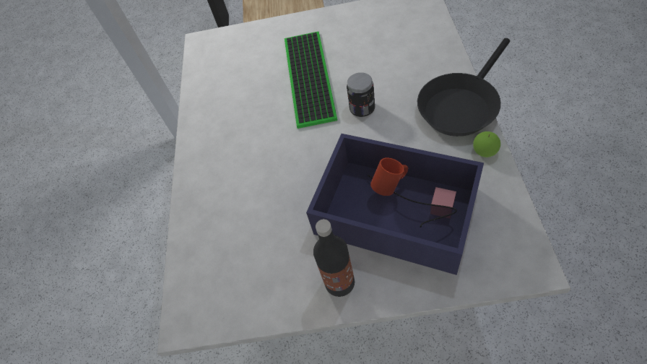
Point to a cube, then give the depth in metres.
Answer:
[443,201], 1.167 metres

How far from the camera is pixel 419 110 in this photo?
1.359 m

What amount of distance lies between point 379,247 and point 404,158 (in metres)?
0.252

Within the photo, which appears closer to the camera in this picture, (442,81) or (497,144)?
(497,144)

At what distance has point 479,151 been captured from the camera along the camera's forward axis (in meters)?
1.257

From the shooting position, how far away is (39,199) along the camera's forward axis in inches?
97.74

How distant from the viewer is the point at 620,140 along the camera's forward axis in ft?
7.162

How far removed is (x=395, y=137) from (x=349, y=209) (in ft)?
0.922

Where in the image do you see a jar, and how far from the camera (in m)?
[360, 94], 1.347 m

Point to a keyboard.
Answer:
[309, 81]

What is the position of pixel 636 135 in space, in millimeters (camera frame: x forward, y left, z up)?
(2186, -1500, 223)

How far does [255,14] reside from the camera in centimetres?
223.3

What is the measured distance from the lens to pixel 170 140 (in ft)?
8.496

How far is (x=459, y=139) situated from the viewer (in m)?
1.334

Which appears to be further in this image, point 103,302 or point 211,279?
point 103,302

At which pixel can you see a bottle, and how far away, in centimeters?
(333,261), 96.2 centimeters

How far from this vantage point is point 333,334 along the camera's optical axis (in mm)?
1870

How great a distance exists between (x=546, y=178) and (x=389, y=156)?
4.052 feet

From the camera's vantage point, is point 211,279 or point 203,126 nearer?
point 211,279

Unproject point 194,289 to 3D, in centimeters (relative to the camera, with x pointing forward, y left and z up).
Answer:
(118.9, 33.6, -27.9)

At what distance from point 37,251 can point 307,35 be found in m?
1.761
